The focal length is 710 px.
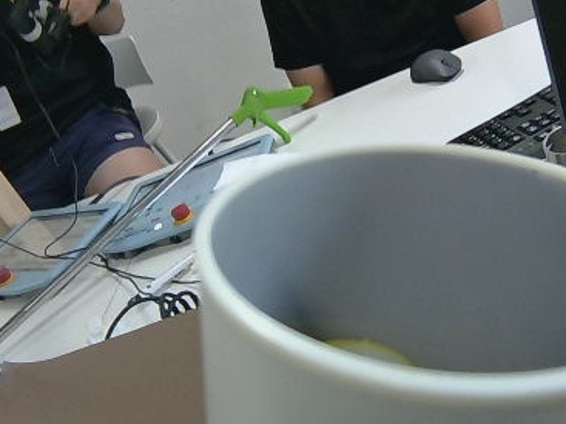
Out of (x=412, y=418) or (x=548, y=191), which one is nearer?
(x=412, y=418)

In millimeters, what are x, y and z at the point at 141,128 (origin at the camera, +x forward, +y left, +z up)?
(1834, 357, 212)

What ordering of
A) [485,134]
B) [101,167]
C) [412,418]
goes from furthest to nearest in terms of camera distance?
[101,167], [485,134], [412,418]

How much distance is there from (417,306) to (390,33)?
1318 millimetres

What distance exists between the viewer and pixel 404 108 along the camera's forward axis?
117.7cm

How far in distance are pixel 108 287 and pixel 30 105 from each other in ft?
2.369

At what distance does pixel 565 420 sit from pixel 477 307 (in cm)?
5.9

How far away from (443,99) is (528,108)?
0.670 feet

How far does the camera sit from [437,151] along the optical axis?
0.149m

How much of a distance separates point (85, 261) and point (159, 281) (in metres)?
0.161

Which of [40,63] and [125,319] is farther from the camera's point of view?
[40,63]

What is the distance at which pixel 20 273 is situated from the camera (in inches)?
49.76

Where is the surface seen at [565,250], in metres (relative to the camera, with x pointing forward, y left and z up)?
(0.138, -0.056, -0.008)

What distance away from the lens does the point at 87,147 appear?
5.384 feet

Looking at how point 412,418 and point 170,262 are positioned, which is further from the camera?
point 170,262

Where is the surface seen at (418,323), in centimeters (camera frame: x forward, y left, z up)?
(15.7, -3.0, -2.4)

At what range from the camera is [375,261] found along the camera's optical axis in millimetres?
152

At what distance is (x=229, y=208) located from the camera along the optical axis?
0.436ft

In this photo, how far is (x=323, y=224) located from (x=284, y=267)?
1.2cm

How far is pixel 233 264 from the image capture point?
13.4 centimetres

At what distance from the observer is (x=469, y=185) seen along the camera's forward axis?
0.146 metres

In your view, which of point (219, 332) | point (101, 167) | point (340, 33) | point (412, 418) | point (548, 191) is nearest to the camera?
point (412, 418)

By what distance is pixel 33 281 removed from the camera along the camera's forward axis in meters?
1.216
